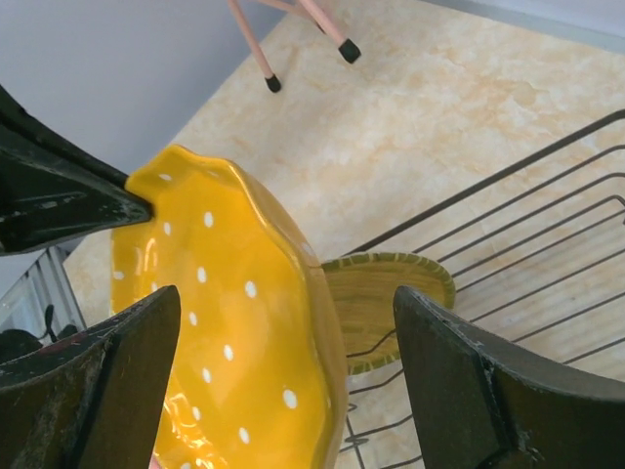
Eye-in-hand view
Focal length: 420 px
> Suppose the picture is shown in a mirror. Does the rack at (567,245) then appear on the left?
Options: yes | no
yes
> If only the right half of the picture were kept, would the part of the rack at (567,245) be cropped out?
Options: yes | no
no
